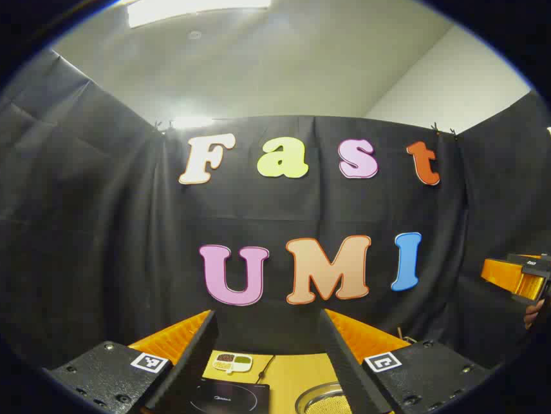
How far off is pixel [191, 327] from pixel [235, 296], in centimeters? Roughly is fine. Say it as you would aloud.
Seventy-seven centimetres.
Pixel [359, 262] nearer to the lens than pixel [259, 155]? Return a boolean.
True
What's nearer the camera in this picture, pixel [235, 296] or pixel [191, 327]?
Pixel [191, 327].
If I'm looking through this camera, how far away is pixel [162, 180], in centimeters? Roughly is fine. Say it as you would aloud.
Ninety-three centimetres.
